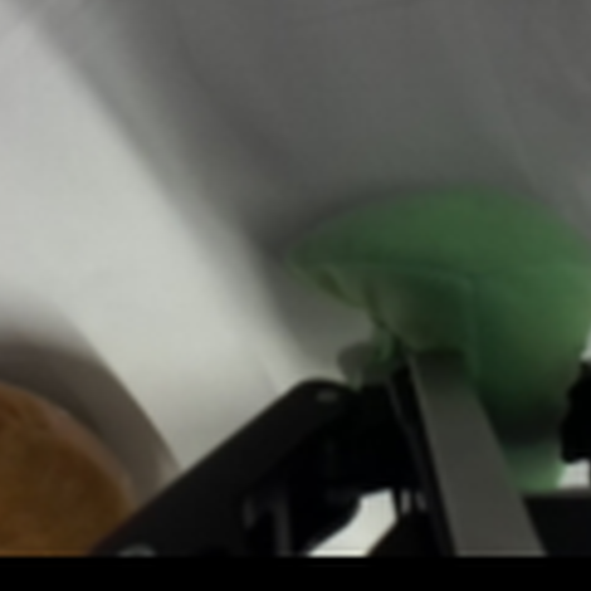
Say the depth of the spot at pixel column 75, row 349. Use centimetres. 18.0 cm
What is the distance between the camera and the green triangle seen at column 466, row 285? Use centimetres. 12.1 cm
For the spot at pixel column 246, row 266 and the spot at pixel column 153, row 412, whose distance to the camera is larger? the spot at pixel column 153, row 412
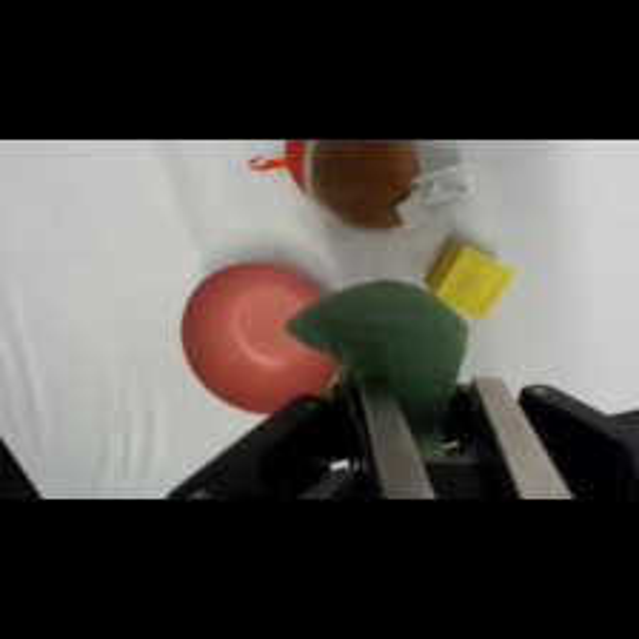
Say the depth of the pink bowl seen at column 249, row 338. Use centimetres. 42.2 cm
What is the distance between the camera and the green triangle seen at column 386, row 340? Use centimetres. 12.4 cm
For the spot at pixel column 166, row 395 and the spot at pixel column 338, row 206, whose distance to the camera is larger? the spot at pixel column 166, row 395
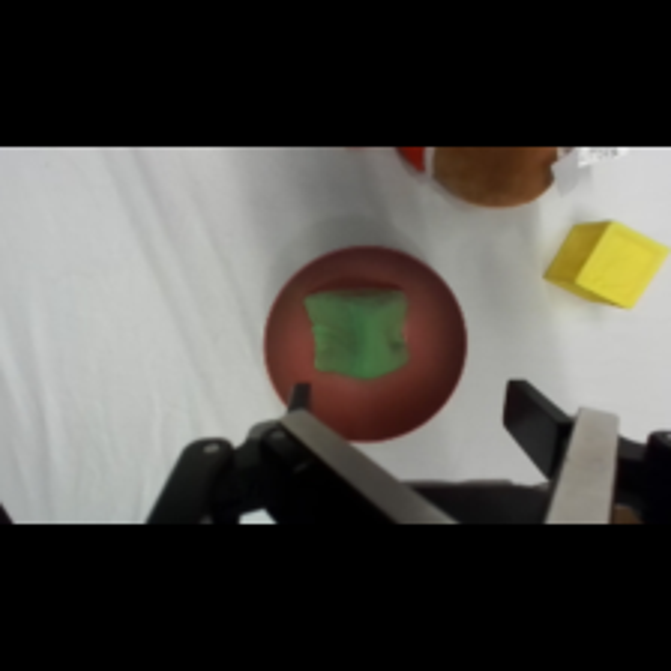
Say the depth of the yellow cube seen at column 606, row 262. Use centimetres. 29.5 cm
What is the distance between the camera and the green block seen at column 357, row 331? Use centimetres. 33.7 cm
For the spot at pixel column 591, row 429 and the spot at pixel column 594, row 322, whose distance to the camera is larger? the spot at pixel column 594, row 322
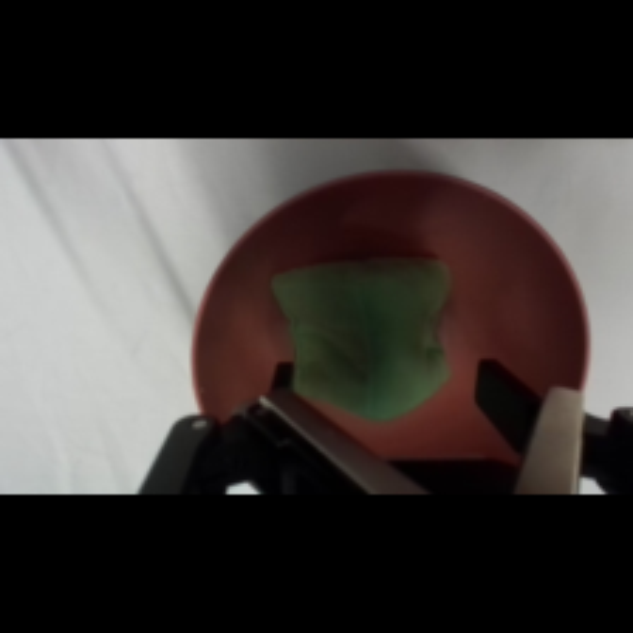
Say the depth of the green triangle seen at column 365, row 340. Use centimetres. 18.5 cm
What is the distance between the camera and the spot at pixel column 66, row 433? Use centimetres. 23.7 cm
